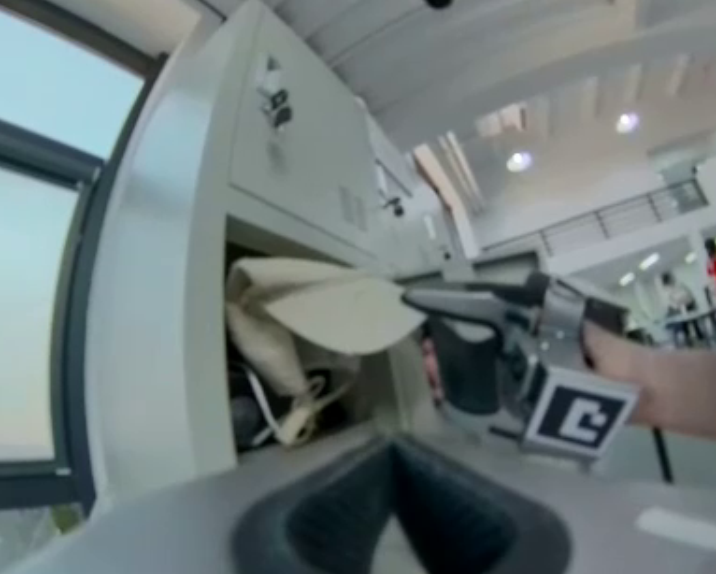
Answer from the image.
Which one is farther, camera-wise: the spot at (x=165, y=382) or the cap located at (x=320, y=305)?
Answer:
The cap located at (x=320, y=305)
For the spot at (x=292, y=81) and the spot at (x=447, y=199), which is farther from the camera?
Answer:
The spot at (x=447, y=199)
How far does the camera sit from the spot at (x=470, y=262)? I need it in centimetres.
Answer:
38.5 centimetres
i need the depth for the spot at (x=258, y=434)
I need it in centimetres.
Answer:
29.2 centimetres
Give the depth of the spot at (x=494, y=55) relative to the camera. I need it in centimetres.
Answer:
134.2 centimetres
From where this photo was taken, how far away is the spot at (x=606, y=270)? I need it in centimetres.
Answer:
455.7 centimetres
